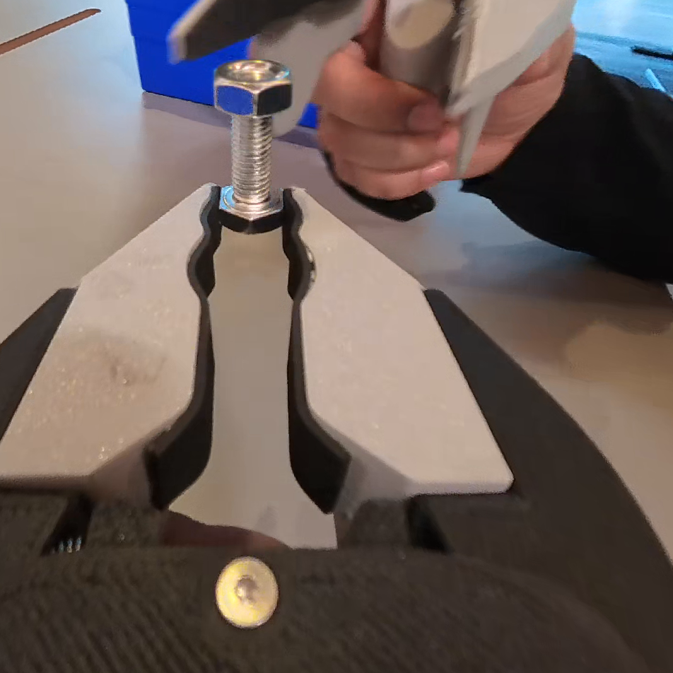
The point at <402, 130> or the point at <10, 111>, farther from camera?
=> point at <10, 111>
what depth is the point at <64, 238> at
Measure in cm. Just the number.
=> 27.3
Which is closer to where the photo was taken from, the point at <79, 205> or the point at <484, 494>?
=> point at <484, 494>
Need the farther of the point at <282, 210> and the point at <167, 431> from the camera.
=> point at <282, 210>
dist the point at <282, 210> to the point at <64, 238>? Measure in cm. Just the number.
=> 21.2
